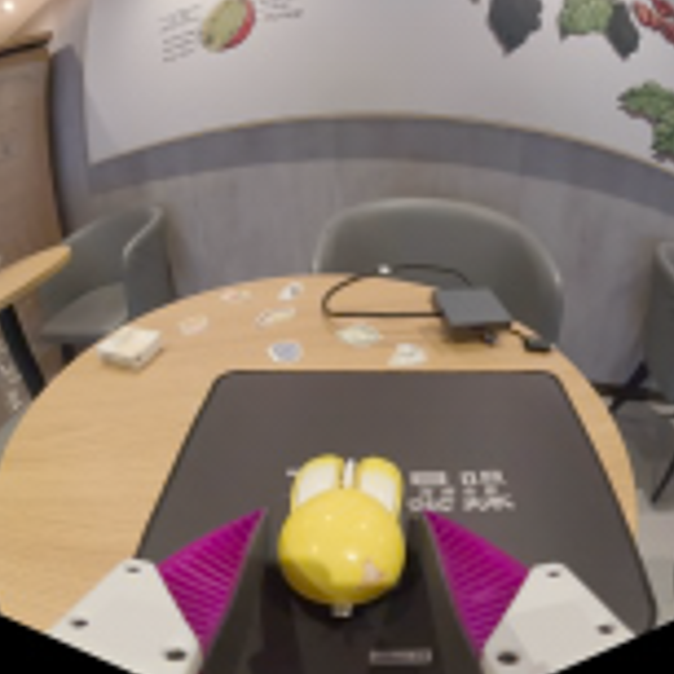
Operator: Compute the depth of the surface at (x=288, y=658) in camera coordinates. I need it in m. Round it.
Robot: Maybe 0.13 m.
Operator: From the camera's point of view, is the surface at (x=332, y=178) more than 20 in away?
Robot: Yes
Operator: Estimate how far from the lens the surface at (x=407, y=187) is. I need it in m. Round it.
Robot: 1.28 m or so.
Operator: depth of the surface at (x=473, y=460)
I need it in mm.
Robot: 235 mm, roughly.
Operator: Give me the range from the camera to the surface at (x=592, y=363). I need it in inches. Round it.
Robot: 56 in or so.
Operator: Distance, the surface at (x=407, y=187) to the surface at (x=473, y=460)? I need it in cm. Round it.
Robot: ~122 cm
